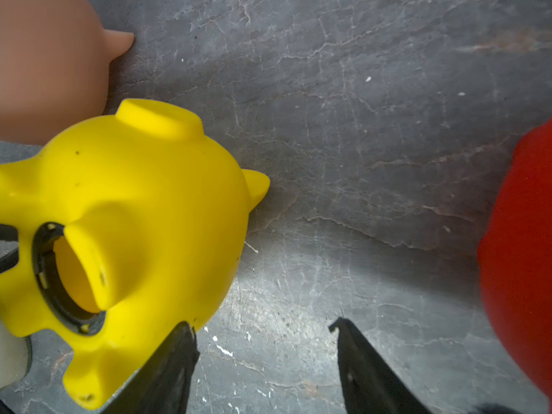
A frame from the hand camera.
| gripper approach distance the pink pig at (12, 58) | 9.2 cm |
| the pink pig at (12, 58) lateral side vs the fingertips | left |
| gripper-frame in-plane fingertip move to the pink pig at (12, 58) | 14.3 cm left; 8.8 cm up |
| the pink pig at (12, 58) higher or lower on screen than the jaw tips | higher |
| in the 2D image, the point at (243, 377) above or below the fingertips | below |
